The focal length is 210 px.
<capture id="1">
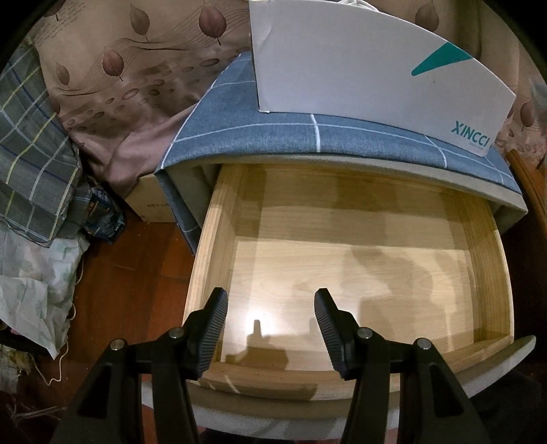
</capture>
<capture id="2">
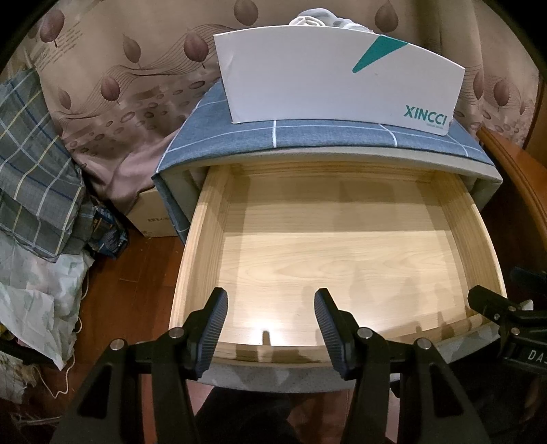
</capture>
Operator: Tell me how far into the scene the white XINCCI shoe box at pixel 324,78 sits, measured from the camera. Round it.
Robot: 7 inches
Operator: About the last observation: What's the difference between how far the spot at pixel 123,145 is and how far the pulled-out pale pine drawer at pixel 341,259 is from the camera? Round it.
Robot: 10 inches
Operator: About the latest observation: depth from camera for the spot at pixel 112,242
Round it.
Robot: 26 inches
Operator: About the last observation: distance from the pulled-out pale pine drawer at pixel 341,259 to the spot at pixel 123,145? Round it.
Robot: 28 inches
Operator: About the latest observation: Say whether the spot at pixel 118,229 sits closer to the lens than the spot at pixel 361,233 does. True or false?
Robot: false
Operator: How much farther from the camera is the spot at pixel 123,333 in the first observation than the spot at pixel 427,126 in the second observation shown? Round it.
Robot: 12 inches
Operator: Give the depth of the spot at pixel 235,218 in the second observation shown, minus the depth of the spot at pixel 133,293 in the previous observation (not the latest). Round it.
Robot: -9 inches
